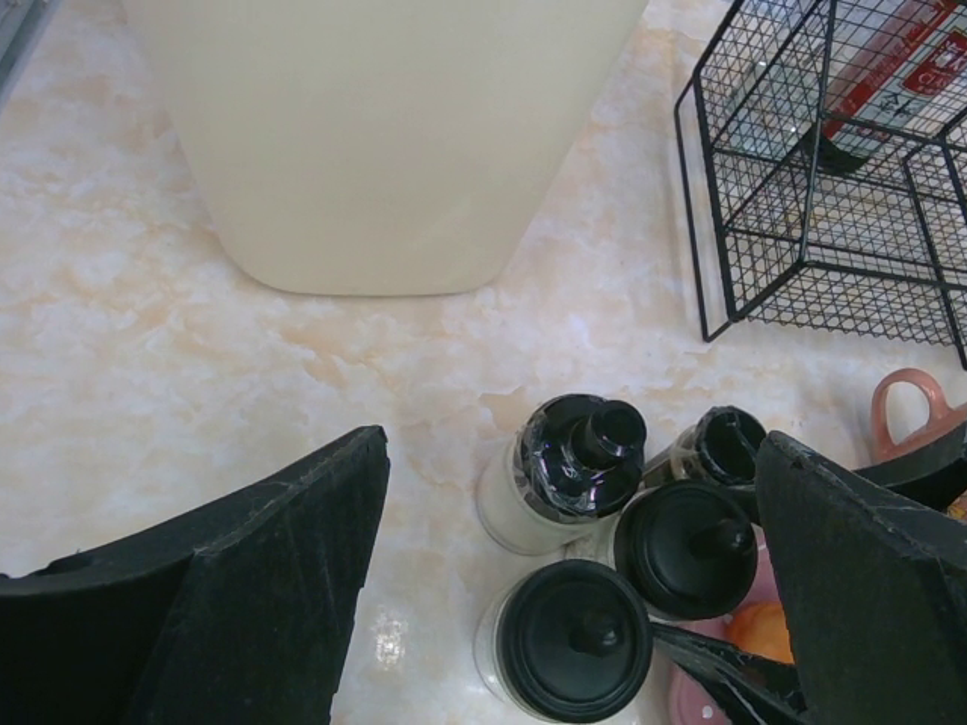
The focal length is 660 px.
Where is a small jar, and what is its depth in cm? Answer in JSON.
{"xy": [561, 479], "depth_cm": 28.1}
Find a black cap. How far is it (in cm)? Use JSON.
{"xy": [574, 633], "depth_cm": 25.9}
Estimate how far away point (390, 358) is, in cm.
39.8
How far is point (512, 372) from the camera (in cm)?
41.8
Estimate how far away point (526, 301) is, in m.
0.442
